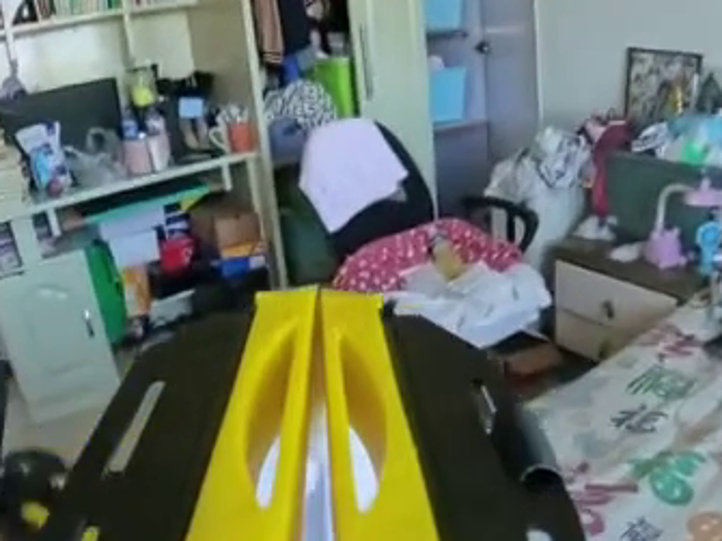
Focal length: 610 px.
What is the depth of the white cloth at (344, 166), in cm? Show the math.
True size ≈ 28.1 cm
Endpoints: (320, 128), (370, 206)
Apparent size = √((370 - 320)² + (206 - 128)²) = 93 px
Distance from the camera = focal length × true size / apparent size = 610 × 28.1 / 93 = 184.3 cm
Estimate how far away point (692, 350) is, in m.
1.368
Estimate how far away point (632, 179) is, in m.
1.885
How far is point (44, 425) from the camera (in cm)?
227.3
